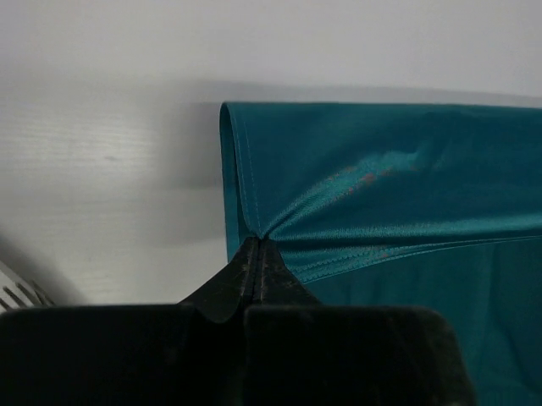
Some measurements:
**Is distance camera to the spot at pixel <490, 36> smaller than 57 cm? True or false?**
True

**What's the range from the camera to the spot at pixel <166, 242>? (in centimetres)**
21.4 cm

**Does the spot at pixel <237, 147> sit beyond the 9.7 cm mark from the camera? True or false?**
True

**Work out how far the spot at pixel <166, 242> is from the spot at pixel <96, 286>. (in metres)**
0.051 m

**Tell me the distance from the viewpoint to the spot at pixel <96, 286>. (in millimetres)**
208 mm

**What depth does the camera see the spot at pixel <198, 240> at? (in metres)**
0.220 m

